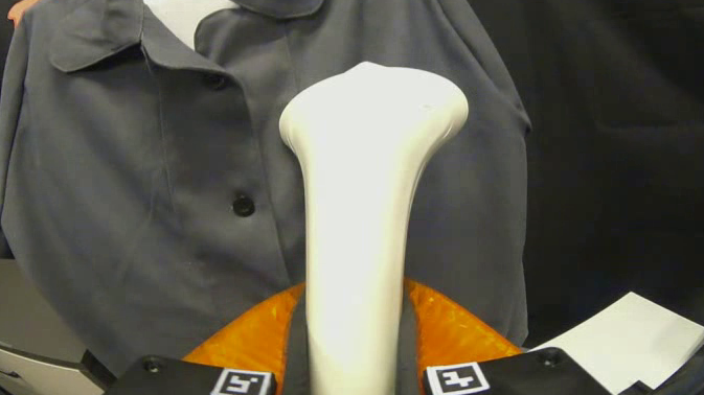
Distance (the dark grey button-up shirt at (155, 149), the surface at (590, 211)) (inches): 46.4
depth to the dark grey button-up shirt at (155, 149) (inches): 8.1
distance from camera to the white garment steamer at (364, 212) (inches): 4.9
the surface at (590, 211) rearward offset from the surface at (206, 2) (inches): 29.3
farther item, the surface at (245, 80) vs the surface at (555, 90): surface at (555, 90)
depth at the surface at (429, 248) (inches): 10.3
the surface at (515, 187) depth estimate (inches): 9.3
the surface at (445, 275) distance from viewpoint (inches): 10.5
